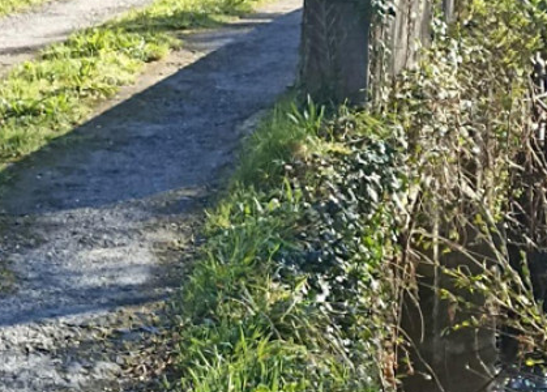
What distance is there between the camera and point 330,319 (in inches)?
249

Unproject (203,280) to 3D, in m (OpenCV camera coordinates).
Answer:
(-0.31, 0.36, 6.43)

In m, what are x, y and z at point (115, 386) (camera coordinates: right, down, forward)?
(-0.60, 0.72, 5.65)

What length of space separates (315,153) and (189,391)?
2614 mm

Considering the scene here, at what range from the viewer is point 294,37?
12.7 meters

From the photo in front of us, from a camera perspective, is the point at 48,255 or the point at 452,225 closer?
the point at 48,255

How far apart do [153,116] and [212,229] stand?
2.55 metres

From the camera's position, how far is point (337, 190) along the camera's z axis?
7.34 m

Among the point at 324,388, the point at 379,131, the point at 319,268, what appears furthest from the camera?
the point at 379,131

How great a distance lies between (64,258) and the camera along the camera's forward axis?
6.97 m

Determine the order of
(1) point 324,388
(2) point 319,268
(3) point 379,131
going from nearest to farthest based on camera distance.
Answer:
1. (1) point 324,388
2. (2) point 319,268
3. (3) point 379,131

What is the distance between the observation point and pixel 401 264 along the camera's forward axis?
7933 mm

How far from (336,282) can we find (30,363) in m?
1.52

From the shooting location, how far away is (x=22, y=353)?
5886 millimetres

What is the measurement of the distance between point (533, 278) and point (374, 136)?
4111 millimetres

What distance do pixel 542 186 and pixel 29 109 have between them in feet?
11.8

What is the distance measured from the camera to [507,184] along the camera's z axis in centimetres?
1019

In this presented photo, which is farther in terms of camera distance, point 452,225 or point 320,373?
point 452,225

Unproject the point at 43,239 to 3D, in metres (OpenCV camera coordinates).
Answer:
(-1.12, 0.21, 7.23)

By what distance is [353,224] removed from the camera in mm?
7107

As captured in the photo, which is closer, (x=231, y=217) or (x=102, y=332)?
(x=102, y=332)

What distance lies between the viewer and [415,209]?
28.0ft

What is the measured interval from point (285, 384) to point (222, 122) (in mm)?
4287
